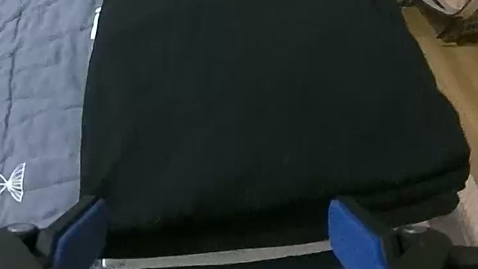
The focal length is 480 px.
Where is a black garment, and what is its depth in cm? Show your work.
Location: (258, 72)
Endpoints: (87, 82), (425, 63)
Span in the image = √((425 - 87)² + (82 - 63)²) = 339 px
Actual span ≈ 26.4 cm
Depth = focal length × actual span / span in the image = 480 × 26.4 / 339 = 37.4 cm
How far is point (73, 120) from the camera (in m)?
0.53
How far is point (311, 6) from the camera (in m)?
0.38
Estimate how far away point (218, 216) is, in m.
0.28
